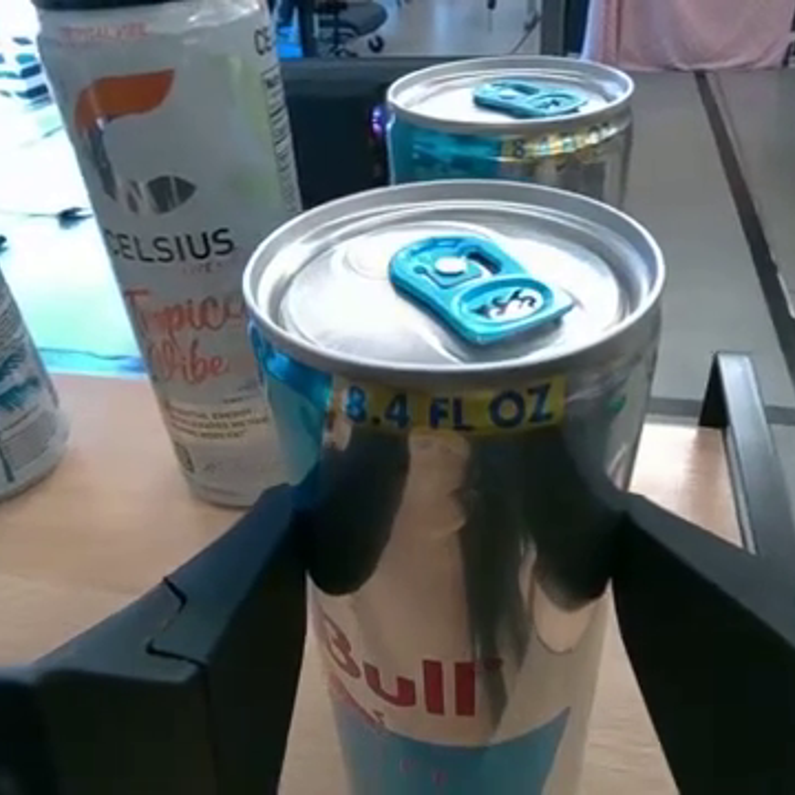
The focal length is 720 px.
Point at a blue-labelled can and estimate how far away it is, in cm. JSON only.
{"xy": [520, 118], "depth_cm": 14.6}
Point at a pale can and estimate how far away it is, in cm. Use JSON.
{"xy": [162, 67], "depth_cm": 15.8}
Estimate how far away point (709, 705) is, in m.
0.079
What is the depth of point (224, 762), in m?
0.065
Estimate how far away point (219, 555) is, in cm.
8.1
